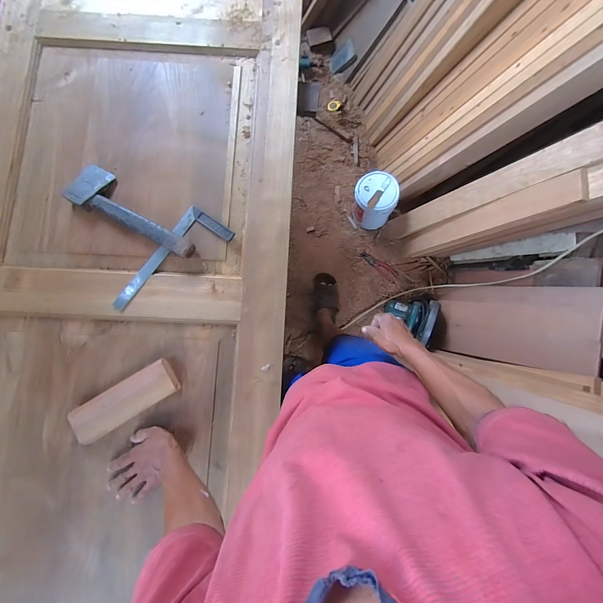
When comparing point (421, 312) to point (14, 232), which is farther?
point (421, 312)

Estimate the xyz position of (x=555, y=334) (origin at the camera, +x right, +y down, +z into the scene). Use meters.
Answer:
(0.877, 0.115, 1.013)

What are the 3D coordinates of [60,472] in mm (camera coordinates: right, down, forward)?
(-517, 367, 631)

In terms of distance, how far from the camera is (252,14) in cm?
78.5

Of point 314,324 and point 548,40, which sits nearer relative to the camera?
point 548,40

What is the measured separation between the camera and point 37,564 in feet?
2.002

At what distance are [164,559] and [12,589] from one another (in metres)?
0.596

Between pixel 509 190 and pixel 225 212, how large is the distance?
877 millimetres

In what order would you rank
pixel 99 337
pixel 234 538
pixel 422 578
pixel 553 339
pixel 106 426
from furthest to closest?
pixel 553 339, pixel 99 337, pixel 106 426, pixel 234 538, pixel 422 578

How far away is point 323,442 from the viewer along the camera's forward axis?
326 millimetres

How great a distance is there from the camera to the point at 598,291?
0.961 meters

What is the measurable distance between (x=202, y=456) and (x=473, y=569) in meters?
0.608

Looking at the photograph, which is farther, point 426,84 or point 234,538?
point 426,84

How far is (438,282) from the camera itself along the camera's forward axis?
4.709 ft

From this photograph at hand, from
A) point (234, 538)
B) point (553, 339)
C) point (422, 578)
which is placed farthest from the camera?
point (553, 339)

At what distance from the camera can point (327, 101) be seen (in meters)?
1.479

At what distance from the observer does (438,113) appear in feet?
3.597

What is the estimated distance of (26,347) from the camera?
2.186 feet

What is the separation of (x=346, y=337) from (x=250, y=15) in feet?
3.048

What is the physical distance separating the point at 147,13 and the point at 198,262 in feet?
2.287

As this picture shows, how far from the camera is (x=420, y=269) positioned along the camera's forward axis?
142.6cm

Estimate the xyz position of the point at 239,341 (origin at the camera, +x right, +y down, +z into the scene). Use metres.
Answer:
(-0.143, 0.092, 0.675)

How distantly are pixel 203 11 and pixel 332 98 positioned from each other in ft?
2.667
